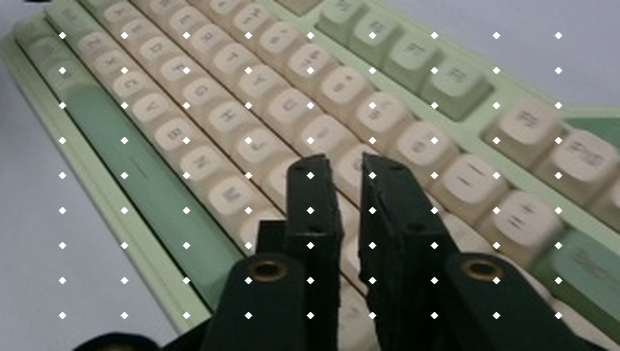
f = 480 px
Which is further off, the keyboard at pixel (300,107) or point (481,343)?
The keyboard at pixel (300,107), it's more distant.
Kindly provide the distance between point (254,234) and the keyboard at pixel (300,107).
Estimated: 0.051 metres.
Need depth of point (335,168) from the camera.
Its depth is about 0.160 metres.
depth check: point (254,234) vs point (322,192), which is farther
Point (254,234) is the more distant one.
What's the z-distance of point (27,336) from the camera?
The depth is 0.175 metres.
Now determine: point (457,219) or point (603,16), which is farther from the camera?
Point (603,16) lies farther out.
